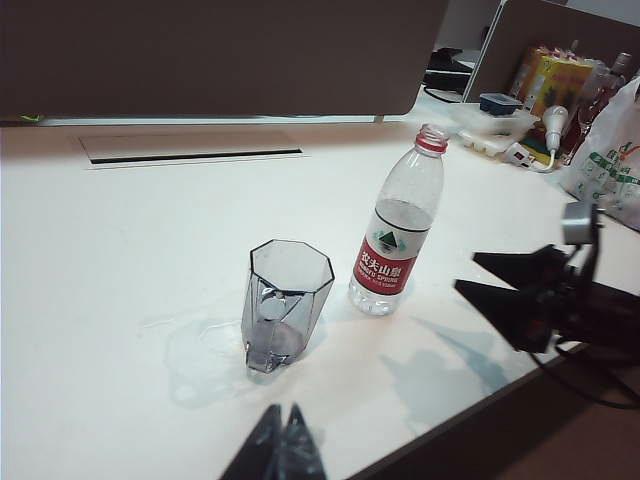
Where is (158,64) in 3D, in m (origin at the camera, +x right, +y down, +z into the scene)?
(-0.286, -0.297, 0.767)

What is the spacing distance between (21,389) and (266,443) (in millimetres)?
382

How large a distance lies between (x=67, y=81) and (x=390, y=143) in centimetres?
64.6

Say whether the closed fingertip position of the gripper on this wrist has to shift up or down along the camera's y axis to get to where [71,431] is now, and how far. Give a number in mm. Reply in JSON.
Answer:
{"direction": "down", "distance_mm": 109}

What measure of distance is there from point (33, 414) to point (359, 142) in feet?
2.630

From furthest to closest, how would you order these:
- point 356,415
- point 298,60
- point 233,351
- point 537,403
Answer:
point 537,403, point 298,60, point 233,351, point 356,415

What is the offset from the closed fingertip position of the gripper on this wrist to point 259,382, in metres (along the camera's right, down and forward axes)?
(-0.056, 0.095, 0.334)

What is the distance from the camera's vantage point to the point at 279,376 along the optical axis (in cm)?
43.9

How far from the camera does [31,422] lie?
35.0 cm

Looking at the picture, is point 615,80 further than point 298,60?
Yes

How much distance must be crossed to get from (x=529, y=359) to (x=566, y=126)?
98.3 centimetres

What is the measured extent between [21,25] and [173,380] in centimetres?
56.1

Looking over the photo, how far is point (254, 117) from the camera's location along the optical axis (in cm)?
97.9

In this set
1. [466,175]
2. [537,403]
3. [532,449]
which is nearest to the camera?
[466,175]

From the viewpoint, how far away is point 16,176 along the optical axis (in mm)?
608

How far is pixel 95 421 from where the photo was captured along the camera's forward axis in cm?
36.3

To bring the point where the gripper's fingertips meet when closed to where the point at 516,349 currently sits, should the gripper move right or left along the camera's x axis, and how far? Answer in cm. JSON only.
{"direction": "right", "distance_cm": 18.5}

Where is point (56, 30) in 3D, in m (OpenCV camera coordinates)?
(-0.394, -0.305, 0.658)

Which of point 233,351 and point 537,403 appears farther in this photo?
point 537,403

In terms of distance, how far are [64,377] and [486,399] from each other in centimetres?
40.3

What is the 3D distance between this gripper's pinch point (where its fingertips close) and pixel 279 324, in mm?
295

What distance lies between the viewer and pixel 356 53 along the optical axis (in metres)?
0.975

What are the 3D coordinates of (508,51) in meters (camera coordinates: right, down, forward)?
(0.495, -0.523, 1.256)

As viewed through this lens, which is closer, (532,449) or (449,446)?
(449,446)

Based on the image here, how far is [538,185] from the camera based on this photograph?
1.043m

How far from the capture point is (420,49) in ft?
3.523

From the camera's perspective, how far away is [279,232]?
0.643 m
